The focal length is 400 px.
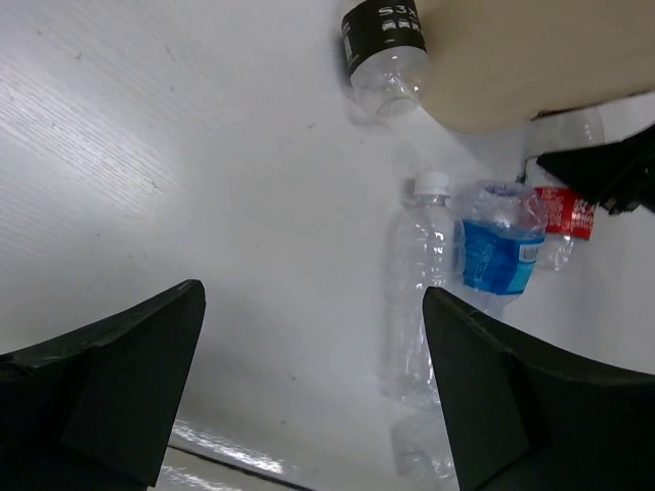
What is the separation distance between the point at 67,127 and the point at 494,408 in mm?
286

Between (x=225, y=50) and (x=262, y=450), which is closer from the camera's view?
(x=225, y=50)

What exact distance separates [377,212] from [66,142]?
24.5 centimetres

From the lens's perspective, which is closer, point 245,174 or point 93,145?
point 93,145

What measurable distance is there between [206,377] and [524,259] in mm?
296

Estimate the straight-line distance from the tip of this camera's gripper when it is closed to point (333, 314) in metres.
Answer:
0.21

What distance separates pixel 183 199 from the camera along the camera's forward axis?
0.29 m

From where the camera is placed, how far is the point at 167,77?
279mm

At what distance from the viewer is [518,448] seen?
7.5cm

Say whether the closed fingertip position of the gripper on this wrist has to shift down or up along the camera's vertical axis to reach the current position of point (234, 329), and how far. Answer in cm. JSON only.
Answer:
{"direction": "down", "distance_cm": 4.7}

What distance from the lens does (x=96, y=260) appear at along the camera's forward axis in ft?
0.88

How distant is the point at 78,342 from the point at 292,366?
0.877ft

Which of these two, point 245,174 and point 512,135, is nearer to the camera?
point 245,174

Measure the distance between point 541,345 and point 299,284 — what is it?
259 mm

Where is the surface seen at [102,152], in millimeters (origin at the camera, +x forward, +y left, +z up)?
(264, 149, 64)

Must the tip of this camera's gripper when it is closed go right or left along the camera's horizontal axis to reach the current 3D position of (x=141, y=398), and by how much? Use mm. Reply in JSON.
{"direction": "left", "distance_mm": 42}

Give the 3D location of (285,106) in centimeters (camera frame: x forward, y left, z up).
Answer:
(32.1, 3.4, 11.4)

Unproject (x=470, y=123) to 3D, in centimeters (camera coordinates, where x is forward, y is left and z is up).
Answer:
(39.5, -14.1, 12.5)

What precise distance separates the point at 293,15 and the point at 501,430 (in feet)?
1.09

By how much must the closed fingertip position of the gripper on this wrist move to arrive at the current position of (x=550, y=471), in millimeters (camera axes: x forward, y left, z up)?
(-81, -44, -22)

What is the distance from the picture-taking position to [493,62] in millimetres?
312

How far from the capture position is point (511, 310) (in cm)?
47.2

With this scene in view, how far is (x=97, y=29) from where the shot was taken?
0.844 ft

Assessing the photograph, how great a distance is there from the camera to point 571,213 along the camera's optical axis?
1.382 feet

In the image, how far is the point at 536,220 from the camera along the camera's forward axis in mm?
371

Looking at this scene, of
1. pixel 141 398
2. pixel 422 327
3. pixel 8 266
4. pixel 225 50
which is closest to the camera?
pixel 141 398

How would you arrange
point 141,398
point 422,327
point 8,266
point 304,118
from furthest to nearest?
1. point 422,327
2. point 304,118
3. point 8,266
4. point 141,398
